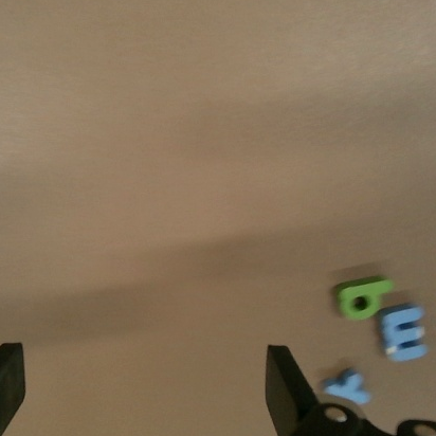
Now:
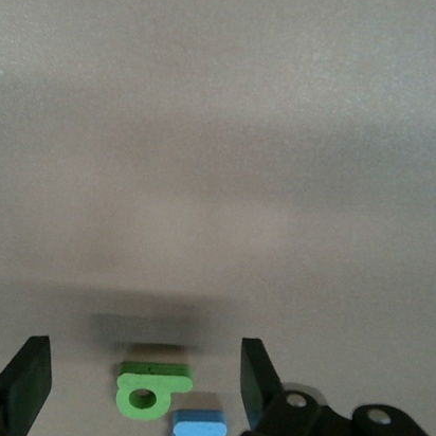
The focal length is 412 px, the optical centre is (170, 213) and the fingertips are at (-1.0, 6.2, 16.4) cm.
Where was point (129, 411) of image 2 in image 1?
[352, 315]
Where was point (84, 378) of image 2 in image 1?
[308, 305]
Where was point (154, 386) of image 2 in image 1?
[367, 291]
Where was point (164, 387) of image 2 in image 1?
[374, 291]
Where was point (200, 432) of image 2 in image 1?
[402, 318]
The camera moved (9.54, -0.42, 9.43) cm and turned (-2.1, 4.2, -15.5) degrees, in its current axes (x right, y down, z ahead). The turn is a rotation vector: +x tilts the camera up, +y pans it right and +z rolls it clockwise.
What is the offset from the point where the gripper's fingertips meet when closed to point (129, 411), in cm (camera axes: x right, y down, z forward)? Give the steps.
In image 1: (352, 315)
Lens distortion: small
Corrected for the turn = (352, 315) rotated by (2.1, -4.2, 15.5) degrees = (285, 336)
Parallax in x = 285 − 129 = 156 px
Pixels from centre = 285 − 170 = 115 px
Depth = (focal length × move right − pixels from centre × move ahead) / parallax = (412 × 9.54 − 115 × 9.43) / 156 = (3930.48 − 1084.45) / 156 = 2846.03 / 156 = 18.2 cm
Right of the camera = (x − centre x) × depth / focal length = (129 − 170) × 18.2 / 412 = -1.8 cm
Down from the camera = (y − centre y) × depth / focal length = (411 − 213) × 18.2 / 412 = 8.7 cm
Offset = (right, down, depth) − fingertips = (-1.8, 8.7, 18.2) − (-1.0, 6.2, 16.4) = (-0.8, 2.5, 1.8) cm
Would the fingertips close on that exact spot? no
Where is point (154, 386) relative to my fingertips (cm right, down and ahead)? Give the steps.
In image 1: (367, 291)
Lens distortion: small
Corrected for the turn = (367, 291) rotated by (2.1, -4.2, 15.5) degrees = (305, 317)
Parallax in x = 305 − 154 = 151 px
Pixels from centre = 305 − 170 = 135 px
Depth = (focal length × move right − pixels from centre × move ahead) / parallax = (412 × 9.54 − 135 × 9.43) / 151 = (3930.48 − 1273.05) / 151 = 2657.43 / 151 = 17.6 cm
Right of the camera = (x − centre x) × depth / focal length = (154 − 170) × 17.6 / 412 = -0.7 cm
Down from the camera = (y − centre y) × depth / focal length = (386 − 213) × 17.6 / 412 = 7.4 cm
Offset = (right, down, depth) − fingertips = (-0.7, 7.4, 17.6) − (-1.0, 6.2, 16.4) = (0.3, 1.2, 1.2) cm
Would the fingertips close on that exact spot? maybe
